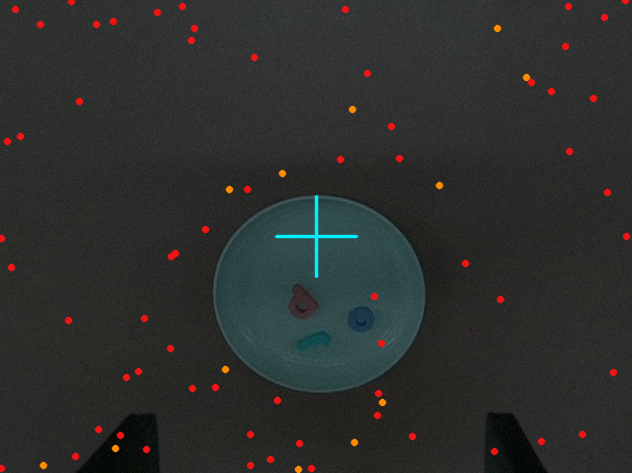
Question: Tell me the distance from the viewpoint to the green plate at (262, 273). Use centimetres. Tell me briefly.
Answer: It's 54.3 cm away.

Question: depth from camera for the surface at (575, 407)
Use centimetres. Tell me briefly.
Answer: Depth: 57.0 cm.

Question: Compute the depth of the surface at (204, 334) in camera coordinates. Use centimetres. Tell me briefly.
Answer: Looks like 57.1 cm.

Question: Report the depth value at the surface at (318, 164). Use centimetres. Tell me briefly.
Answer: 51.4 cm or so.

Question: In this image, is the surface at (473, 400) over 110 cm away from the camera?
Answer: No

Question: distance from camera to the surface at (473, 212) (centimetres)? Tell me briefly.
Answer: Maybe 51.7 cm.

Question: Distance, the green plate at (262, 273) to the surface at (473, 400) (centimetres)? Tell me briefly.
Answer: My estimate is 25.7 cm.

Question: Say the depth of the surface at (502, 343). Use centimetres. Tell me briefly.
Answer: Roughly 55.4 cm.

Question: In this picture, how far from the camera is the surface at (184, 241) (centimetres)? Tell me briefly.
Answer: 54.3 cm from the camera.

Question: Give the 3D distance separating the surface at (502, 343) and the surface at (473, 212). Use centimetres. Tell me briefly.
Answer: Somewhere around 14.1 cm.

